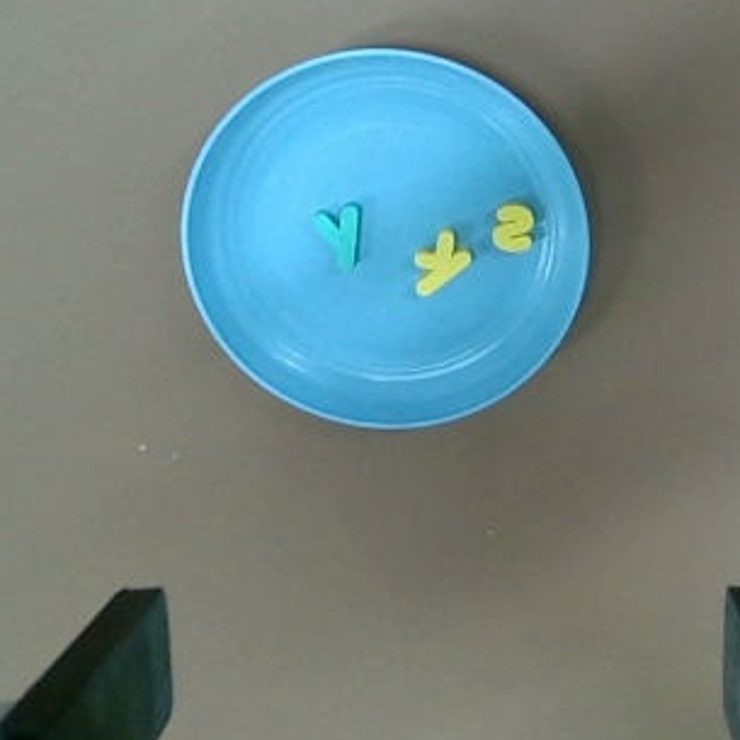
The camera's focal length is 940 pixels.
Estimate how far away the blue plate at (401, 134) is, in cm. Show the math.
True span ≈ 19.7 cm
Edges: (183, 238), (588, 238)
Span in pixels = 588 − 183 = 405 px
Depth = focal length × true span / span in pixels = 940 × 19.7 / 405 = 45.7 cm
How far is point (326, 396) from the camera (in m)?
0.491
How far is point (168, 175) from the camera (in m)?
0.466
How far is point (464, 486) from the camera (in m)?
0.537
